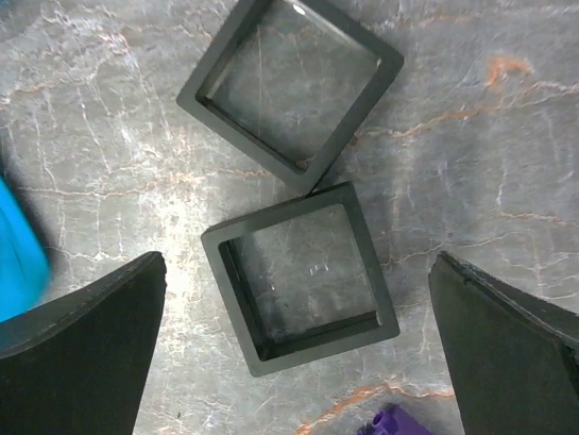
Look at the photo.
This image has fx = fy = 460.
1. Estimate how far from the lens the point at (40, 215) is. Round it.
23 centimeters
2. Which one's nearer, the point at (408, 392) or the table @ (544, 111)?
the table @ (544, 111)
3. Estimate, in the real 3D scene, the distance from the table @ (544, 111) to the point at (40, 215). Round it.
24 centimeters
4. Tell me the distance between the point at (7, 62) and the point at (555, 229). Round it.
27 centimeters
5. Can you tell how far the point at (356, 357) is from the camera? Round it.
22 centimeters
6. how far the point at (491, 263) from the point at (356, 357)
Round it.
8 centimeters
